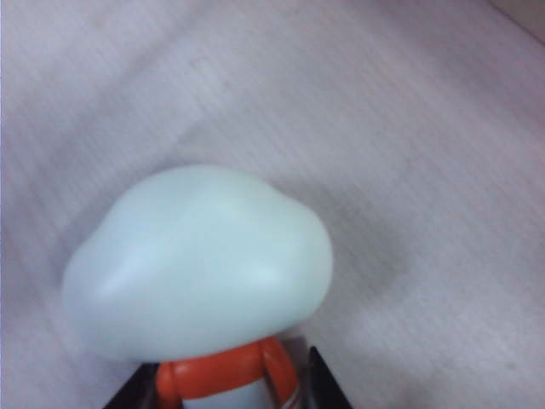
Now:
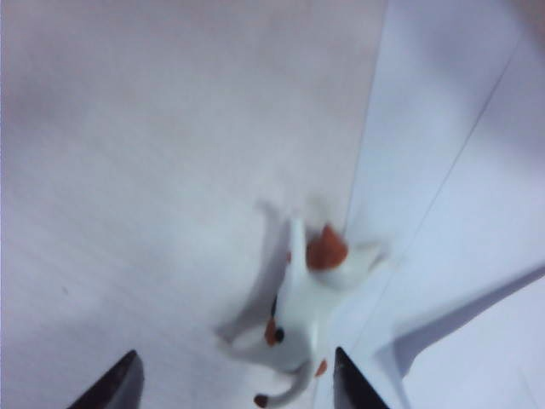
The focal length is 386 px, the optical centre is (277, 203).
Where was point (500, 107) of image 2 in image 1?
out of view
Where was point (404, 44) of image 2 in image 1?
out of view
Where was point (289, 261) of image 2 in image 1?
out of view
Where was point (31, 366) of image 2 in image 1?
out of view
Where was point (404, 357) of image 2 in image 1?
out of view
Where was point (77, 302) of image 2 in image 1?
out of view
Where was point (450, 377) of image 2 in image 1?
out of view
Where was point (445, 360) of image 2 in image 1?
out of view
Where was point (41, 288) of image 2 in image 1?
out of view
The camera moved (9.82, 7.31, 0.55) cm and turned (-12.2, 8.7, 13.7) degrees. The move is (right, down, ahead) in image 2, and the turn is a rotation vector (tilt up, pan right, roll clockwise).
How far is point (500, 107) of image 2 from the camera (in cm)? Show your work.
Match in image 1: out of view, so can't triangulate
Depth by eye ≈ 13.2 cm
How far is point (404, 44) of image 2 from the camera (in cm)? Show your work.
Match in image 1: out of view, so can't triangulate
Depth by eye ≈ 12.5 cm
